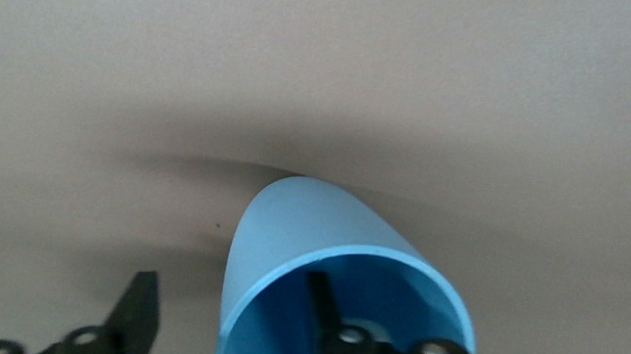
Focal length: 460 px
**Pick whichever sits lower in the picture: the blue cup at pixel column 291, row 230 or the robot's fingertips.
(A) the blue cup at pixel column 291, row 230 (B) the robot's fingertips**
B

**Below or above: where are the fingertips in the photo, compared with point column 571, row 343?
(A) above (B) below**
A

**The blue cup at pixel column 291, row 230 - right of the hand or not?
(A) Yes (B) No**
A

